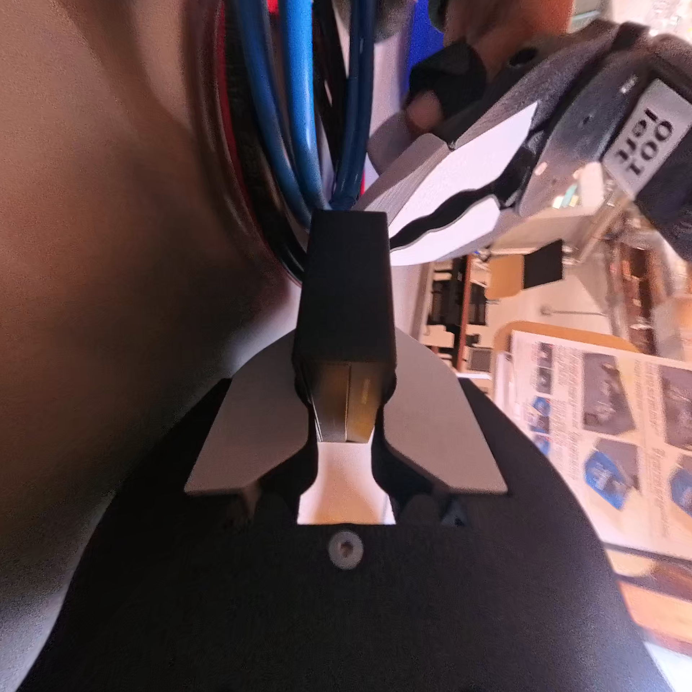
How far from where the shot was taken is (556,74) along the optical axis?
0.109 m

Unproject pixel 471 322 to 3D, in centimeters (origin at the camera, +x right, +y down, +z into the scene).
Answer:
(123.8, -23.3, 286.2)

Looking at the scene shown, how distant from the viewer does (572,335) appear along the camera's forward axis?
474mm

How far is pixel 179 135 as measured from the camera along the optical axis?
3.43 inches

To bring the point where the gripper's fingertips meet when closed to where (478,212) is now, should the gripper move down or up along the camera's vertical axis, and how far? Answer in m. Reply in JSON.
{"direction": "up", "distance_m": 0.061}

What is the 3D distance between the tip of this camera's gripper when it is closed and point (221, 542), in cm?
10.5

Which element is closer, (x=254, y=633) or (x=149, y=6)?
(x=254, y=633)

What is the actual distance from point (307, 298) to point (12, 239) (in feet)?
0.192

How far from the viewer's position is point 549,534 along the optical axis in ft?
0.181

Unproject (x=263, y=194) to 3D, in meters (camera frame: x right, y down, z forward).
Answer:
(-0.027, -0.050, 0.096)

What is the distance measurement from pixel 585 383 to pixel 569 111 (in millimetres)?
465

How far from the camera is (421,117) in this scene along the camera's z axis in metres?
0.128

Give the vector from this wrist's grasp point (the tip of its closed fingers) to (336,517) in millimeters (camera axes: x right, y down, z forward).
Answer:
(-7, 156, 105)

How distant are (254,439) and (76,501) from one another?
4.5cm

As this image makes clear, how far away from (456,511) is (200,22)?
154mm

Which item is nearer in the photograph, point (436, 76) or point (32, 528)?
point (32, 528)

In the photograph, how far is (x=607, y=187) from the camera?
4.162m

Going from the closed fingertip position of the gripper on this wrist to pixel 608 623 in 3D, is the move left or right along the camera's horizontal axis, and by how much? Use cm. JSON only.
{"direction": "right", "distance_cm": 4.1}

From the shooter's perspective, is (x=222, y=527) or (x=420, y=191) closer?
(x=222, y=527)

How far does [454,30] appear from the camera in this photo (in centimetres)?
15.2

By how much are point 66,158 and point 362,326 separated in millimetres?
75

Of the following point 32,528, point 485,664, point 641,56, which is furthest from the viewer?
point 641,56

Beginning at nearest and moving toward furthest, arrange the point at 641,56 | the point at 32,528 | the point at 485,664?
the point at 485,664, the point at 32,528, the point at 641,56

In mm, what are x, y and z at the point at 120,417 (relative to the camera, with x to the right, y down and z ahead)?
(-61, 19, 79)

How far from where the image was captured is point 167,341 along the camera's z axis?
0.294 feet

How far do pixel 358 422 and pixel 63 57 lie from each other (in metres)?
0.113

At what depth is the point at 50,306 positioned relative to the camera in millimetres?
63
